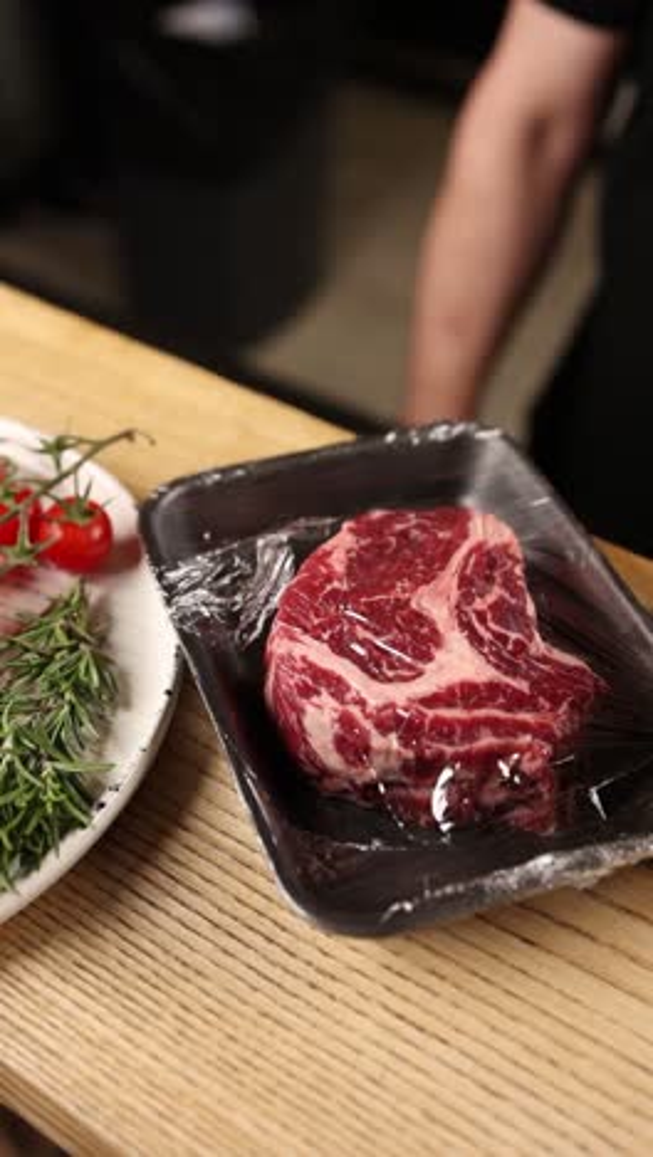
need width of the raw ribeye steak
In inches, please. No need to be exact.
About 5 inches across.
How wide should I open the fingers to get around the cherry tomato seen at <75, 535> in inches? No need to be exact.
My estimate is 1 inch.
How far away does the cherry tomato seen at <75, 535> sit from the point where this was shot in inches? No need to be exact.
Its depth is about 28 inches.
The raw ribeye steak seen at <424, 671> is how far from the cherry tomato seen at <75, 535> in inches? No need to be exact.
Best guess: 6 inches.
